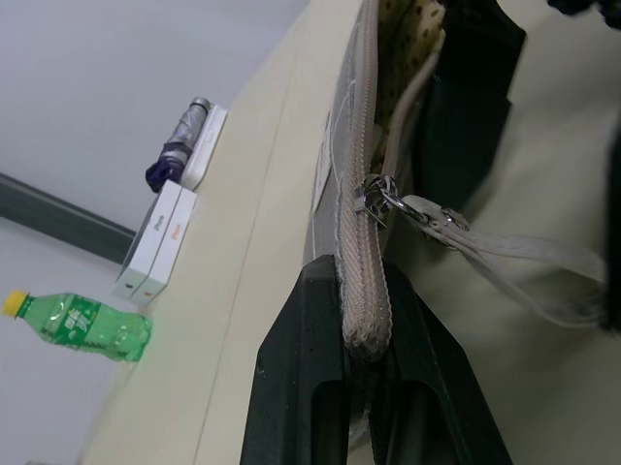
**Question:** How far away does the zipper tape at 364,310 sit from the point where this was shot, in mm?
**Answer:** 63 mm from the camera.

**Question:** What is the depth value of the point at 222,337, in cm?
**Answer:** Somewhere near 29 cm.

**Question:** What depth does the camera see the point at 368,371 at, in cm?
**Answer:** It's about 6 cm away.

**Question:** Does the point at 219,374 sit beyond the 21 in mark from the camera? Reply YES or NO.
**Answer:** NO

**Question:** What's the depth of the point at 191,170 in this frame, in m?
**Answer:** Looks like 0.63 m.

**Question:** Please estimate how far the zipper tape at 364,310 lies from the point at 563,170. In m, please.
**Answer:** Estimated: 0.09 m.

